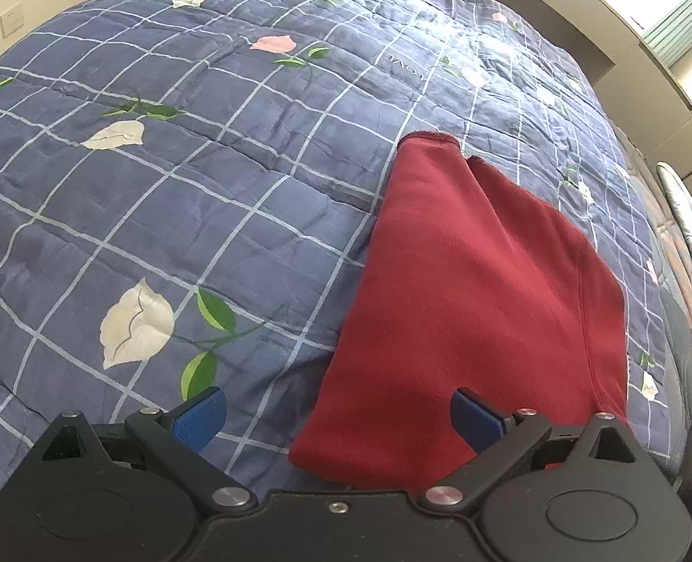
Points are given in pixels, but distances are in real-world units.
1. Pixel [238, 246] and pixel [93, 448]: distance? Reply in plain English.
Around 16.4 cm.
2. Has pixel [412, 76] got more than 60 cm of space between it and the camera? (Y/N)
N
3. Give me the depth of pixel [364, 8]. Reply in plain English.
About 45.9 cm.
